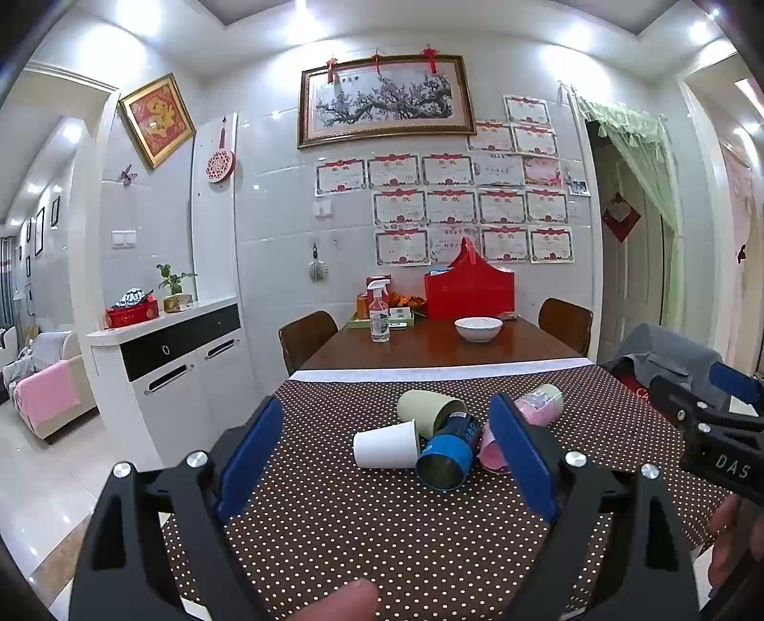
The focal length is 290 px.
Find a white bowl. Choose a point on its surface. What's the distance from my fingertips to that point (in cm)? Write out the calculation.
Where the fingertips would meet: at (384, 396), depth ≈ 13.1 cm
White bowl: at (479, 328), depth ≈ 90.9 cm
Ahead = object depth − fingertip depth = 90.9 − 13.1 = 77.8 cm
Right of the fingertips ≈ 30.4 cm
Down from the fingertips ≈ -0.5 cm
Straight-line distance = √(ahead² + right² + down²) = √(77.8² + 30.4² + (-0.5)²) = 83.5 cm
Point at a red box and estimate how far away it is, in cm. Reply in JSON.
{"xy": [471, 294], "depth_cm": 129.2}
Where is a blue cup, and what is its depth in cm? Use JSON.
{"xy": [447, 454], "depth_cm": 32.1}
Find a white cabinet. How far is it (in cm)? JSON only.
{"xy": [182, 363], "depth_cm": 108.6}
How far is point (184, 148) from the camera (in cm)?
133.2
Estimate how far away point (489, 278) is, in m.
1.261
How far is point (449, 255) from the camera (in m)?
1.455
